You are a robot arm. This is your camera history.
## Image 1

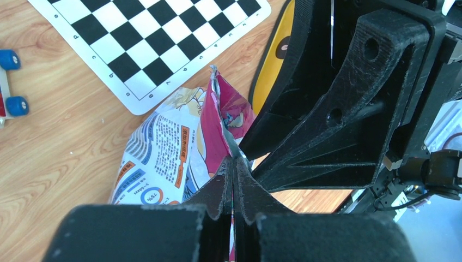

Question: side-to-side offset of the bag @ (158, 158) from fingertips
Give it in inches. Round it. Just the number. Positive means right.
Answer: -3

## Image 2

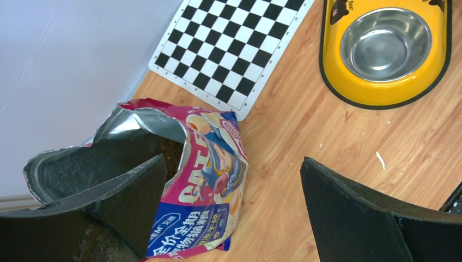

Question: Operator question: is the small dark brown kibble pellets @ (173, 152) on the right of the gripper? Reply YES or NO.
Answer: NO

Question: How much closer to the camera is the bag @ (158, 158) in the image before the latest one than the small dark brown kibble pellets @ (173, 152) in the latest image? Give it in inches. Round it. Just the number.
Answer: 8

